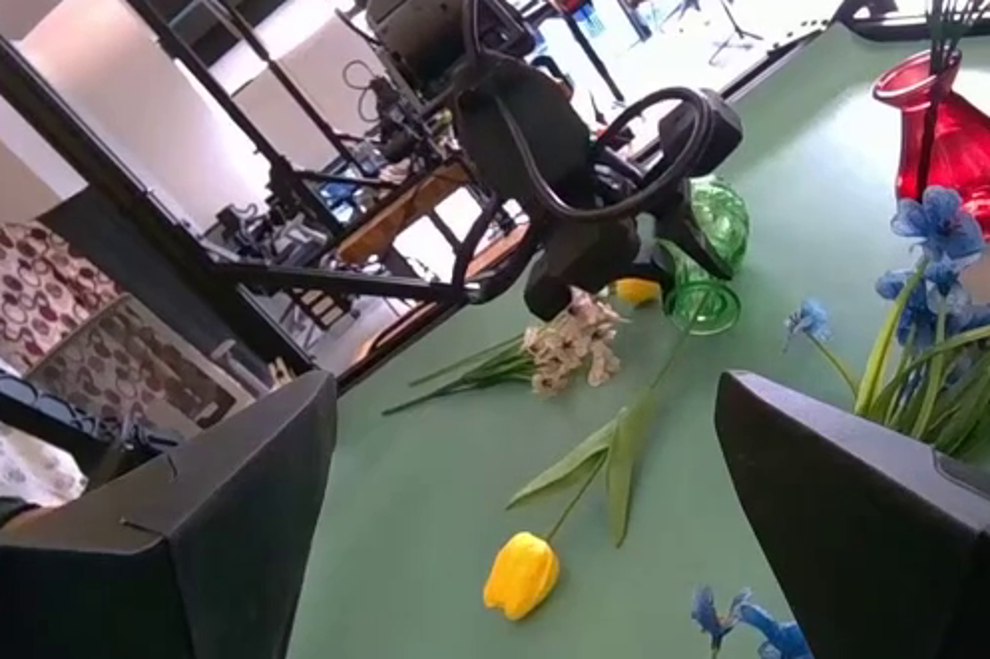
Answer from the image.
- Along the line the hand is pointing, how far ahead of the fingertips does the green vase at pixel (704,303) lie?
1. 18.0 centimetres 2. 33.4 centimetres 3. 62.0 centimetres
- 2.
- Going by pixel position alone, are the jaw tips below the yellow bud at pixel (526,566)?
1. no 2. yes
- 1.
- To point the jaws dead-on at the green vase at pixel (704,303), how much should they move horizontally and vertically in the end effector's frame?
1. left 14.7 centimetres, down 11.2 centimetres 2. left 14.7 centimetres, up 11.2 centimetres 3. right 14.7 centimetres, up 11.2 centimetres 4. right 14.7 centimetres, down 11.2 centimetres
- 4.
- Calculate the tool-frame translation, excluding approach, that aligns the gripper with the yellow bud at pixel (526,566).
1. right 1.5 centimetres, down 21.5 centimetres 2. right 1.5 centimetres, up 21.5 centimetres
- 1.
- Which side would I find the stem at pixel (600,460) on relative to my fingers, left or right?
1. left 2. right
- 2.
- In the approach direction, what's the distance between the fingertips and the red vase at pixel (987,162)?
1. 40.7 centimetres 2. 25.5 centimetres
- 2.
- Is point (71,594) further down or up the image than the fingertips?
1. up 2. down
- 2.
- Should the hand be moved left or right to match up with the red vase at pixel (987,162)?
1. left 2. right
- 2.
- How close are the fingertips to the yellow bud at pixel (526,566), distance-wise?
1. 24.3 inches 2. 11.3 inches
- 2.
